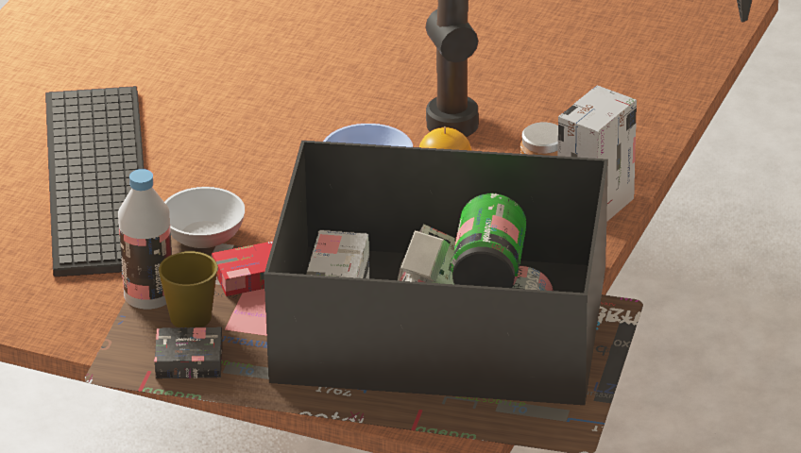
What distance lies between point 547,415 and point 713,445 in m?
1.177

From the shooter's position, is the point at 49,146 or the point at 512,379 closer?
the point at 512,379

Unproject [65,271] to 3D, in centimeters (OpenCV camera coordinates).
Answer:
(-44.0, 5.9, 471.1)

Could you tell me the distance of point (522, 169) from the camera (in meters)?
4.644

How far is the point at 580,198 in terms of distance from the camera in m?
4.658

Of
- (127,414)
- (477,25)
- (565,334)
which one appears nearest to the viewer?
(565,334)

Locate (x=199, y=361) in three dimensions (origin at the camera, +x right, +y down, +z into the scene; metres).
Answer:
(-0.253, 0.171, 4.518)

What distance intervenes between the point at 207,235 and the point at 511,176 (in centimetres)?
41.1

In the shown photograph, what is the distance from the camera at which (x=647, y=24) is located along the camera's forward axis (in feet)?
17.103

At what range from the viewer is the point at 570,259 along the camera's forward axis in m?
4.715

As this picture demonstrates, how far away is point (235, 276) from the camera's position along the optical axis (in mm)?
4665

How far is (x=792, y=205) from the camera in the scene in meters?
6.129

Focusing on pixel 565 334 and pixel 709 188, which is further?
pixel 709 188

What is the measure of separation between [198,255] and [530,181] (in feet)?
1.443

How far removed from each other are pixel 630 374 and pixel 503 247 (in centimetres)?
128.8

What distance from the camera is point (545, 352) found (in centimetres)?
443.8

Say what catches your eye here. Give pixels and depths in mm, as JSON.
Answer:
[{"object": "block", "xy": [425, 256], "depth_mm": 4541}, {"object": "keyboard", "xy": [90, 175], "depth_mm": 4881}]

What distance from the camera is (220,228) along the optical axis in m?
4.795
